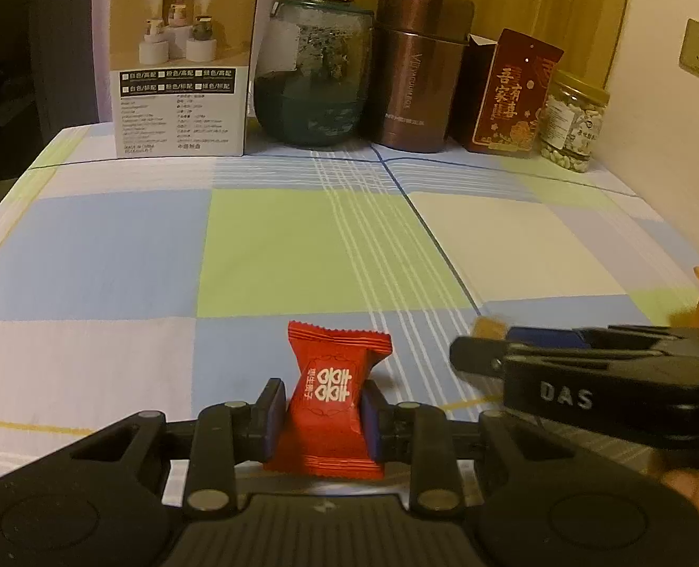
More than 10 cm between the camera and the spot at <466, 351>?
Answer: Yep.
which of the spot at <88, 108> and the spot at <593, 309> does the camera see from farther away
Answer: The spot at <88, 108>.
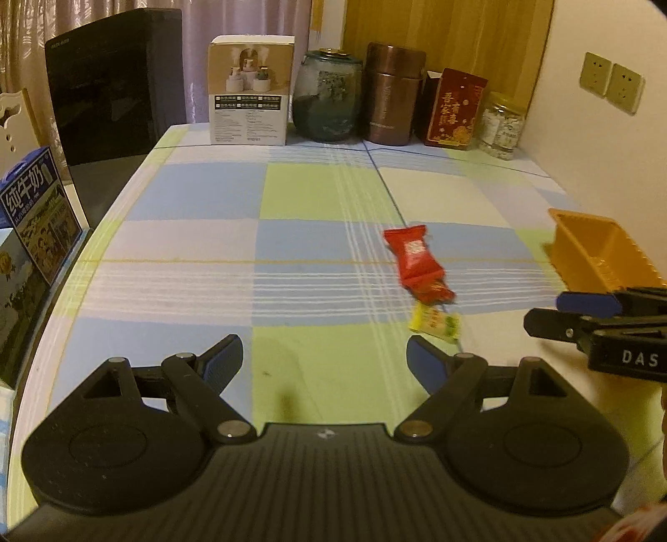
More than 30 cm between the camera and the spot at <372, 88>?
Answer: Yep.
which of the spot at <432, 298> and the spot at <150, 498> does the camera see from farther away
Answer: The spot at <432, 298>.
